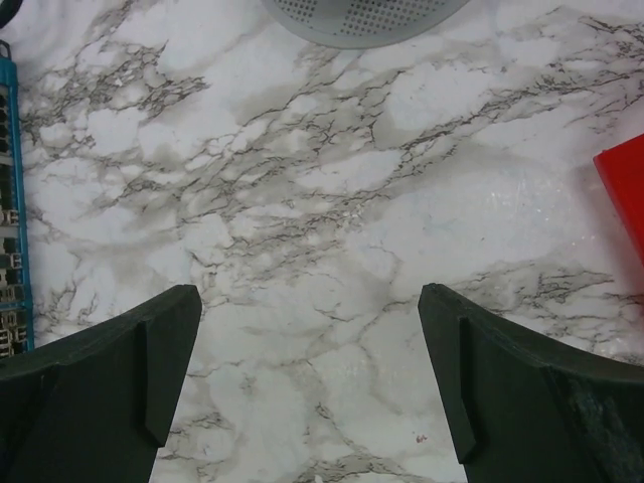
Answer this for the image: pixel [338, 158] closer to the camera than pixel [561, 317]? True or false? false
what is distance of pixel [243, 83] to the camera around 30.2 cm
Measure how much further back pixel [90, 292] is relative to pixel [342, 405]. around 7.0 cm
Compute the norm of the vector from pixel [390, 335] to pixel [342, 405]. around 6.2 cm
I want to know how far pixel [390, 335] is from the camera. around 26.9 cm
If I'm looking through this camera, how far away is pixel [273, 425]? around 29.7 cm
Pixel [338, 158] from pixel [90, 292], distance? around 25.3 cm
